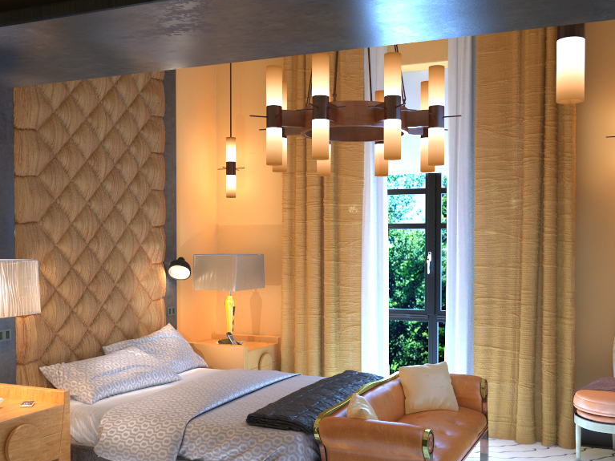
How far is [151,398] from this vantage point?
4320mm

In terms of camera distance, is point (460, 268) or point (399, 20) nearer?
point (399, 20)

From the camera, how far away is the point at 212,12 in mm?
1855

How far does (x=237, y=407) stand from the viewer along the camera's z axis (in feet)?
13.7

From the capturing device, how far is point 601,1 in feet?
5.69

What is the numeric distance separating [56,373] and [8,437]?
3.23 ft

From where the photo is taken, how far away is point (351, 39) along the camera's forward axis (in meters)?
2.08

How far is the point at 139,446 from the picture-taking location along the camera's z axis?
153 inches

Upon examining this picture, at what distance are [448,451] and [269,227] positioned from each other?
3103 millimetres

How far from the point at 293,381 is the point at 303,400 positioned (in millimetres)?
863

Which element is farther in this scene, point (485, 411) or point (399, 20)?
point (485, 411)

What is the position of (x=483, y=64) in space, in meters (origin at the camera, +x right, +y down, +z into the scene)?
(1.36, -1.28, 5.52)

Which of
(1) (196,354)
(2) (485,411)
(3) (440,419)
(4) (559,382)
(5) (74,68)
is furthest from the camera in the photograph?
(1) (196,354)

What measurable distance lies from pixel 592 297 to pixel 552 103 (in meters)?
1.48

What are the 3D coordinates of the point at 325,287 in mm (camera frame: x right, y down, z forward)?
(156, 480, 5967)

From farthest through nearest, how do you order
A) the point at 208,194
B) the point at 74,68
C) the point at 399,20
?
the point at 208,194 > the point at 74,68 > the point at 399,20

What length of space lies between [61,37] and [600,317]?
4459 mm

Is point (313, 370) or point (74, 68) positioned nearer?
point (74, 68)

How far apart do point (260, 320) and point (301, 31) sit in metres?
4.68

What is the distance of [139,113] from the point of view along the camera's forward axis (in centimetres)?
553

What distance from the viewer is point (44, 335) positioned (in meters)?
4.60

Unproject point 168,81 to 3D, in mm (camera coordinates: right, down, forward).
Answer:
(-1137, -1223, 5950)

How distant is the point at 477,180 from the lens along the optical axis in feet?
18.1
